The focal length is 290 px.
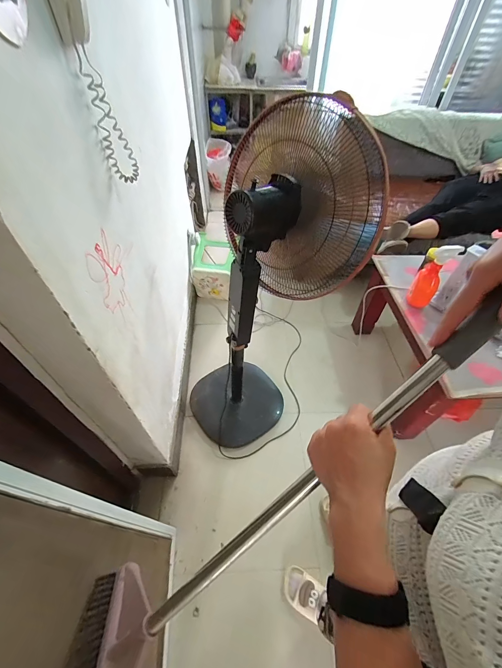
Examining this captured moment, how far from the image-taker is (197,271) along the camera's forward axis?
1.808 metres

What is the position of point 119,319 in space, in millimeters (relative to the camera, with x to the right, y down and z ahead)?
(-331, -36, 742)

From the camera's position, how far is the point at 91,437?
2.691 ft

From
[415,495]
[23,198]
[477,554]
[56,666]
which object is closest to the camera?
[477,554]

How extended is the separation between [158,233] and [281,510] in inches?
57.71

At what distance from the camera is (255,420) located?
1376 millimetres

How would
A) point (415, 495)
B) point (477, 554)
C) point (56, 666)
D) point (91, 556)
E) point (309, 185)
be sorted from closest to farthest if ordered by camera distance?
point (477, 554)
point (415, 495)
point (56, 666)
point (91, 556)
point (309, 185)

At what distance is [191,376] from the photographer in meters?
1.616

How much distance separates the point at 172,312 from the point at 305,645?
1.296 meters

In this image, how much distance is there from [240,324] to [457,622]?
868 mm

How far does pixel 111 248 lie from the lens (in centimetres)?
72.0

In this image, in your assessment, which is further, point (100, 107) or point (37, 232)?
point (100, 107)

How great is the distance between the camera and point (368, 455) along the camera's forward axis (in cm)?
29.5

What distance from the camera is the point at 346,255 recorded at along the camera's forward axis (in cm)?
92.8

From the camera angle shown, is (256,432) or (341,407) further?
(341,407)

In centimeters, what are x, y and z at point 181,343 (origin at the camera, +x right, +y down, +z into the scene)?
(-35.0, 4.9, 146.6)

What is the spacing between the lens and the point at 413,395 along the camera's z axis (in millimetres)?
322

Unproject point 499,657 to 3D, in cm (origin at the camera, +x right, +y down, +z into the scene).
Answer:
(13.5, 17.7, 15.3)

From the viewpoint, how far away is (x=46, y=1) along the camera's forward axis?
516 millimetres

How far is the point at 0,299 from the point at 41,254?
4.55 inches

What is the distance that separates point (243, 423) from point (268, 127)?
111.9cm

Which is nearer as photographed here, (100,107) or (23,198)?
(23,198)

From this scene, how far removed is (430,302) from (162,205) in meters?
1.427
